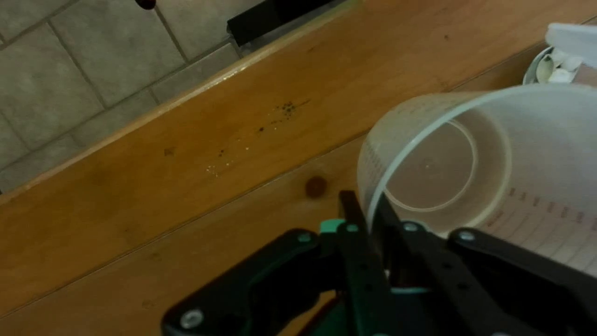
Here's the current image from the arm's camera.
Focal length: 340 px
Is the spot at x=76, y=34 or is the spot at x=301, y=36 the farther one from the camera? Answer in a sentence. The spot at x=76, y=34 sits farther back.
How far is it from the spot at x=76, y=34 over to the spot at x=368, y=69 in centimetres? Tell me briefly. Roughly 113.1 cm in a straight line.
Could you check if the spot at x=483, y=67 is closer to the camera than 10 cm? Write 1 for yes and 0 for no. 0
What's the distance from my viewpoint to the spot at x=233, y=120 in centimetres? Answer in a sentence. It's roughly 24.9 cm from the lens.
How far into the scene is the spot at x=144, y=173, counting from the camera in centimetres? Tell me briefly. Roughly 26.0 cm.
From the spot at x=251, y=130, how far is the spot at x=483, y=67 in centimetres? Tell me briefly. ~17.1 cm
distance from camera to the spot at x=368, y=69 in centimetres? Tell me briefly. Approximately 24.0 cm.
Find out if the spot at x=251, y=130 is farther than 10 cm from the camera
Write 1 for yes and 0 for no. 1
